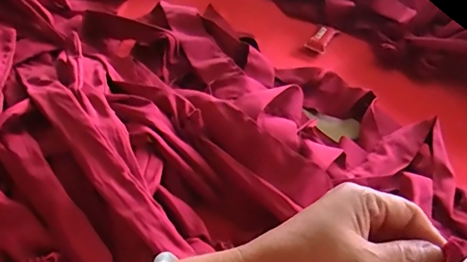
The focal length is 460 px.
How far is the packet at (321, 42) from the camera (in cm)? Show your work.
Edges: (331, 27), (311, 51)
Real size ≈ 4.5 cm
Size in pixels = √((331 − 311)² + (51 − 27)²) = 31 px
Depth = focal length × real size ÷ size in pixels = 460 × 4.5 ÷ 31 = 66.8 cm
